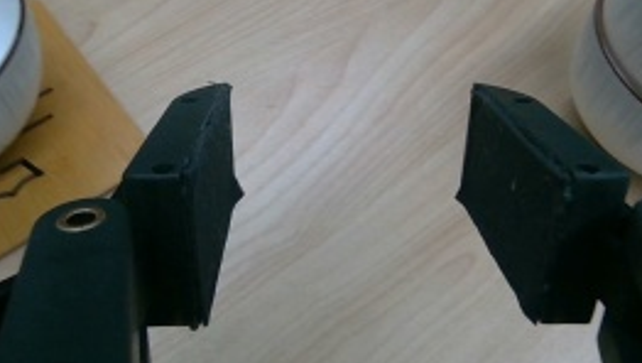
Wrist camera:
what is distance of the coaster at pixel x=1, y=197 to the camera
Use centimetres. 23.7 centimetres
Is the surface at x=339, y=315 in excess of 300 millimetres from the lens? no
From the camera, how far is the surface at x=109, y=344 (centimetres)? 5.5 centimetres
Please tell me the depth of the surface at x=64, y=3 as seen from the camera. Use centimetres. 30.2 centimetres
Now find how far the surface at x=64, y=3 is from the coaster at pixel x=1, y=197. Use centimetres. 12.8 centimetres
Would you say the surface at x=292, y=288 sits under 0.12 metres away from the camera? no
